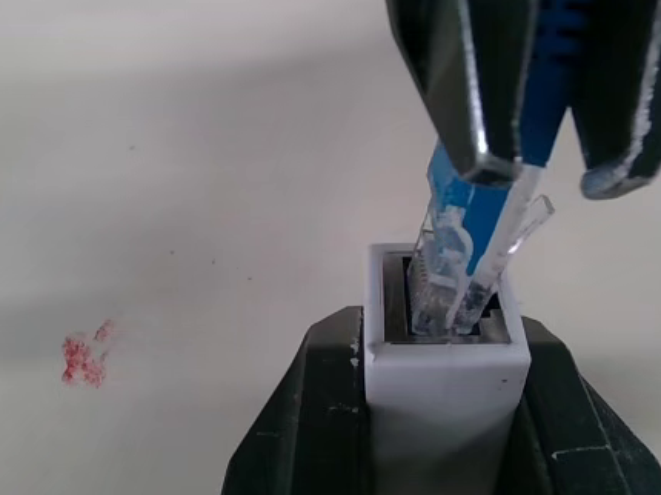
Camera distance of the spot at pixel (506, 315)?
The spot at pixel (506, 315) lies at roughly 7.0 cm from the camera.

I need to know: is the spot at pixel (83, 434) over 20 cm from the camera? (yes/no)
No

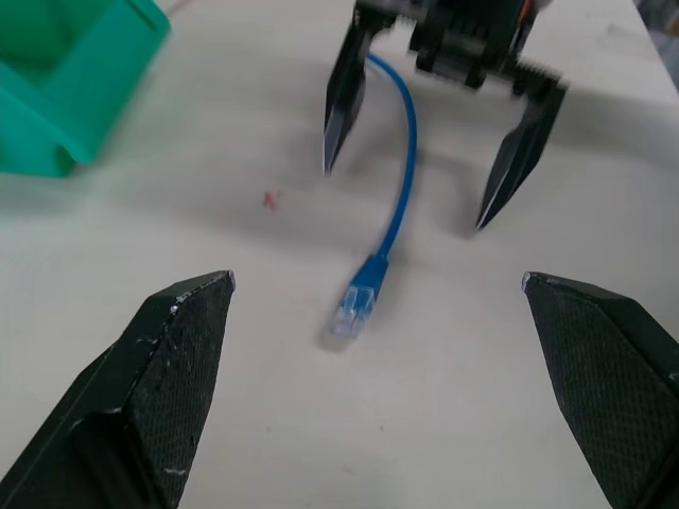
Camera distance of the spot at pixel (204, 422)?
The spot at pixel (204, 422) lies at roughly 8.0 cm from the camera.

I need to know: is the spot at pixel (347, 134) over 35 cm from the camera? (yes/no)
No

